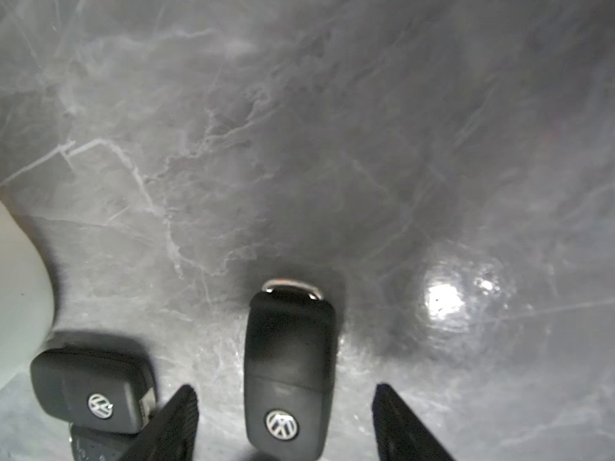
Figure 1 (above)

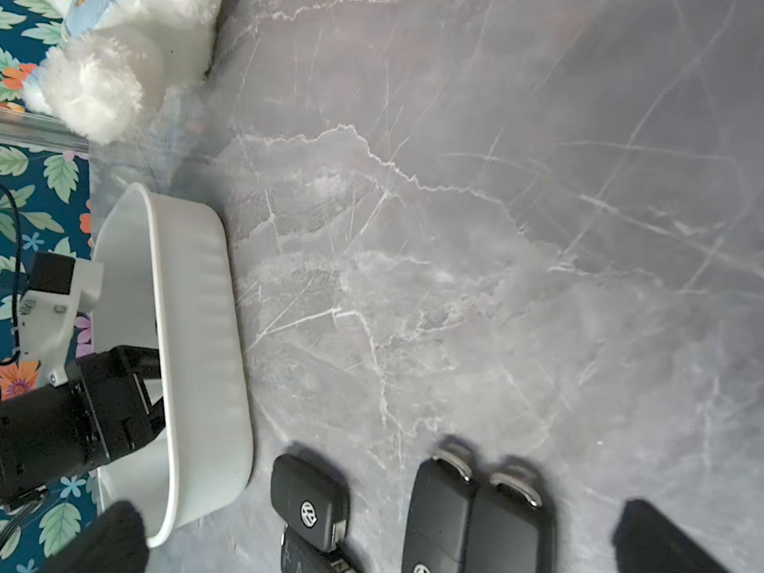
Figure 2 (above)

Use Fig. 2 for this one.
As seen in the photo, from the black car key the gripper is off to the left.
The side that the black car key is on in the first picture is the left.
